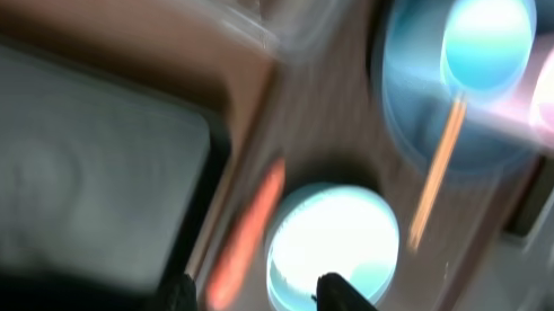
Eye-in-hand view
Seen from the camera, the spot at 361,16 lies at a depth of 313 millimeters.
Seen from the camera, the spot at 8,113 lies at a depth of 242 millimeters.
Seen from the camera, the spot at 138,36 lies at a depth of 260 millimeters.
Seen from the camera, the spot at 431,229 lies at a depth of 395 millimeters.
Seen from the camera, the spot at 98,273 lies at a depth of 289 millimeters.
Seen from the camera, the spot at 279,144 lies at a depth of 315 millimeters.
